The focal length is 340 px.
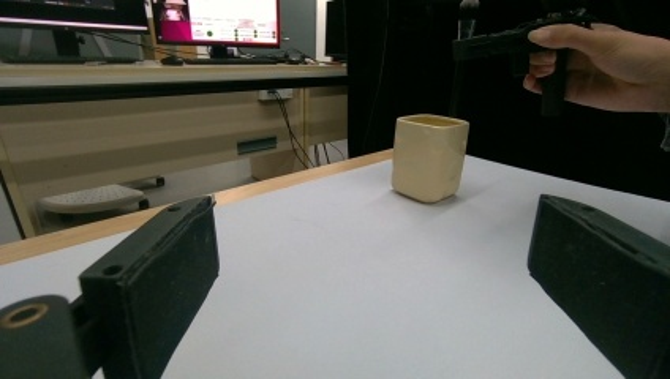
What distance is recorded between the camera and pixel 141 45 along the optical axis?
5.180ft

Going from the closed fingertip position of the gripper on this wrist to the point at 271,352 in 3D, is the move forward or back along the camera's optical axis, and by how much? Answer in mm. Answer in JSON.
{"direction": "forward", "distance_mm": 125}

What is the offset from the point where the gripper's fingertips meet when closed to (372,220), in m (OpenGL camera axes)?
(0.036, -0.031, -0.318)

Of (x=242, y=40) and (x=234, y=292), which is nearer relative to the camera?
(x=234, y=292)

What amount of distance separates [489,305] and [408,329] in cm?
7.9

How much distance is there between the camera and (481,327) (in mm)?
265

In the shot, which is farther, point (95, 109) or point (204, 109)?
point (204, 109)

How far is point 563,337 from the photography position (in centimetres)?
25.8

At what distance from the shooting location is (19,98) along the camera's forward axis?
2.681 ft

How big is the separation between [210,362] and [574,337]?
0.873 feet

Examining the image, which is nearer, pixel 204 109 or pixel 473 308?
pixel 473 308

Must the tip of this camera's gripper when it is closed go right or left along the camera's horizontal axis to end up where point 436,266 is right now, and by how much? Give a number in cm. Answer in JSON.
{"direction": "right", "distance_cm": 9.2}

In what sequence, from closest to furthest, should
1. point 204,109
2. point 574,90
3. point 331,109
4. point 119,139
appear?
point 574,90 → point 119,139 → point 204,109 → point 331,109

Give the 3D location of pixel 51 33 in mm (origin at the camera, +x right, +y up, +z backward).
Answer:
(-1228, 673, -1472)

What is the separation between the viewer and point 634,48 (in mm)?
338

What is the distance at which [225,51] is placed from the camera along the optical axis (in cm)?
178.4

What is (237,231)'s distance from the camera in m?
0.398

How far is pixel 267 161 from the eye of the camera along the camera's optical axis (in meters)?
2.070

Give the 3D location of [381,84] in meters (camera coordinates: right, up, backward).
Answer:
(0.193, 0.440, -1.435)

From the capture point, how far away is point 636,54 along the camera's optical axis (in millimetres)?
338

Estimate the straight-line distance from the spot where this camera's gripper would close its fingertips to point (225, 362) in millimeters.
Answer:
181

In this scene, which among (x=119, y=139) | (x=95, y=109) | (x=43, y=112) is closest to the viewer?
(x=43, y=112)

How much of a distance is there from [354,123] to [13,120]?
122.6 centimetres

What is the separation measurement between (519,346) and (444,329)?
2.06 inches

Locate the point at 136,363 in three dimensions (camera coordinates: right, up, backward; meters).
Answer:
(-0.035, -0.031, -0.061)

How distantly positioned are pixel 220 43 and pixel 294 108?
0.494 metres

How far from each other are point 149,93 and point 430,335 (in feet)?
3.403
